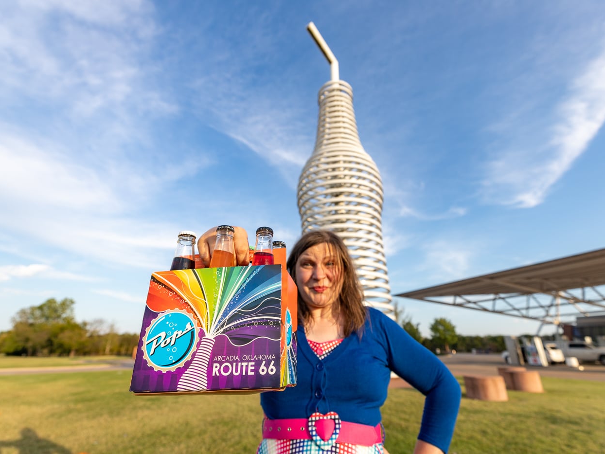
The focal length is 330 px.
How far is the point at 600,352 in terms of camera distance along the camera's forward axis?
18.2 metres

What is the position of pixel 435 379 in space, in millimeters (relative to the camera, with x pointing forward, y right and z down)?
(1452, 593, 678)

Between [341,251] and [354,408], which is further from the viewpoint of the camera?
[341,251]

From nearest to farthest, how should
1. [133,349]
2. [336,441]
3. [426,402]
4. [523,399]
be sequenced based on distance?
1. [336,441]
2. [426,402]
3. [523,399]
4. [133,349]

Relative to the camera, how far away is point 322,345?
4.67ft

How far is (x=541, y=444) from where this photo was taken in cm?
395

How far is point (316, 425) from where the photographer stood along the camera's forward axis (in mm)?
1239

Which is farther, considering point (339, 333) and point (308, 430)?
point (339, 333)

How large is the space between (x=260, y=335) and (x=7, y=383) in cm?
1471

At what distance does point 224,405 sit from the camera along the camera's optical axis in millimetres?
6853

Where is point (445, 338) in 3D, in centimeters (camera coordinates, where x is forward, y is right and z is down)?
(2994, 1307, 1025)

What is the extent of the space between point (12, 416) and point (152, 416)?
8.50 ft

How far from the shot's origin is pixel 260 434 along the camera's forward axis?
4694 millimetres

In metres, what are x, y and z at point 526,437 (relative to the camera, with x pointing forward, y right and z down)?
(4.24, 2.92, 2.74)

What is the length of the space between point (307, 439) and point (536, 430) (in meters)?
5.07

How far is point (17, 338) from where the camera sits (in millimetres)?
43642

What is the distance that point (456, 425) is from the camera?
192 inches

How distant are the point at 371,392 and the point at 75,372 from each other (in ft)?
62.3

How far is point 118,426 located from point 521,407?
704 cm

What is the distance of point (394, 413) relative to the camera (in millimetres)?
5585

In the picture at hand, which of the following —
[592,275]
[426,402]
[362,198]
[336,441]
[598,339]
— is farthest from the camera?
[598,339]

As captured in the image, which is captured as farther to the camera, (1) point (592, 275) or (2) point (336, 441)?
(1) point (592, 275)

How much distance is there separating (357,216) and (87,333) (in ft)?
174
